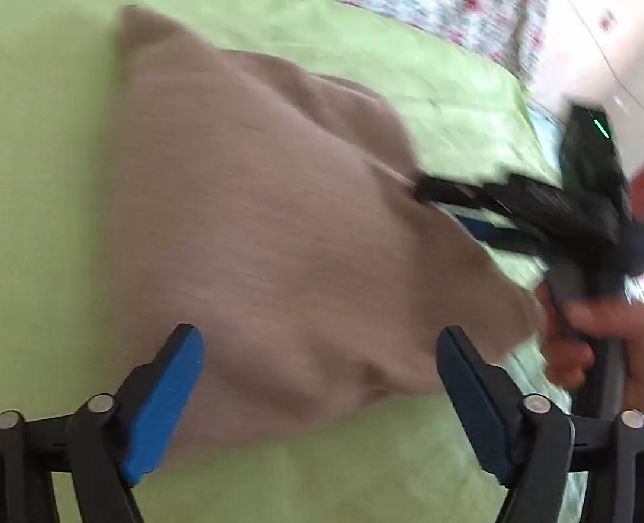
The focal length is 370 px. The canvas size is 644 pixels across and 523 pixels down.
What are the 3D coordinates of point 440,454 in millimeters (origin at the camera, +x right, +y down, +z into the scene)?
(70, 117, 190)

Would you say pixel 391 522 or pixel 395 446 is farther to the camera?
pixel 395 446

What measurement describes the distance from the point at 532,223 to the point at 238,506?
0.191 meters

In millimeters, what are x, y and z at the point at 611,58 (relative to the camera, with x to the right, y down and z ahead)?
(1255, -836, 1020)

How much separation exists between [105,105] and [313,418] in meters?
0.233

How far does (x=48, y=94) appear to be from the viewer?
7.09 inches

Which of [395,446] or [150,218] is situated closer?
[150,218]

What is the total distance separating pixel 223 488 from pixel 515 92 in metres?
0.765

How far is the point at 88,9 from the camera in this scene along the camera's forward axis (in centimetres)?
20.7

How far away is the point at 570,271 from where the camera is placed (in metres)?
0.162

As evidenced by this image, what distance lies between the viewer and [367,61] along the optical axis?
0.380m

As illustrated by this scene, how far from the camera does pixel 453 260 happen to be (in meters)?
0.200

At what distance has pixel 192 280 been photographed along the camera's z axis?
140 mm

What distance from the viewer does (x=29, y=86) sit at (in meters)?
0.172

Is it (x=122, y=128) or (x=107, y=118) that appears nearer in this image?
(x=122, y=128)

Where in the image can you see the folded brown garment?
(280, 213)

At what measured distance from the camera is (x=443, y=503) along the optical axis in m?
0.173

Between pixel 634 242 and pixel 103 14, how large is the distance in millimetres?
411
